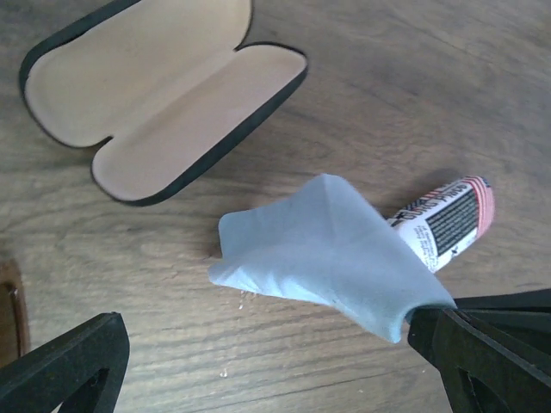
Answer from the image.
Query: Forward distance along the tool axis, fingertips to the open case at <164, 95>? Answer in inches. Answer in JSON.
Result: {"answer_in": 6.2}
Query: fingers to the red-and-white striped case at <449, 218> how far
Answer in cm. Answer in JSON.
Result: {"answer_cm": 26.3}
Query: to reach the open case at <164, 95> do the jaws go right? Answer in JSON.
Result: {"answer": false}
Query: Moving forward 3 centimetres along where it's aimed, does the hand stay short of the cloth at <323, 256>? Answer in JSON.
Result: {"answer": true}
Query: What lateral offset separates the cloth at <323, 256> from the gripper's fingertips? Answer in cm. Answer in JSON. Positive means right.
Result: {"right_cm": 2.2}
